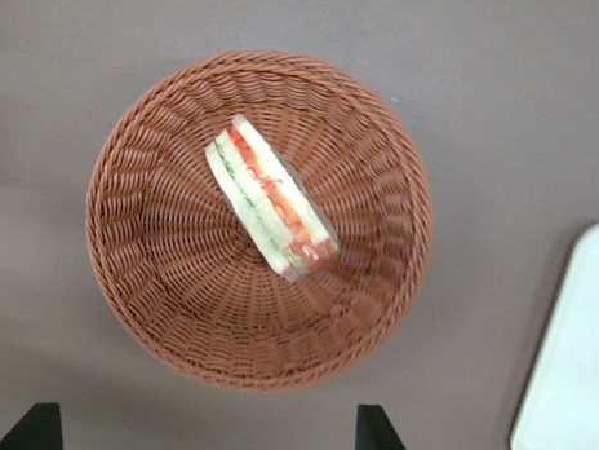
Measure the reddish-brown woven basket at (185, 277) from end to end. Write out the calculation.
Real size ≈ 28.9 cm
Edge pixels: (87, 221), (430, 221)
Size in the image = 430 - 87 = 343 px
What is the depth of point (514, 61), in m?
0.43
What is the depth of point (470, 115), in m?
0.44
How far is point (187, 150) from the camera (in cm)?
45.2
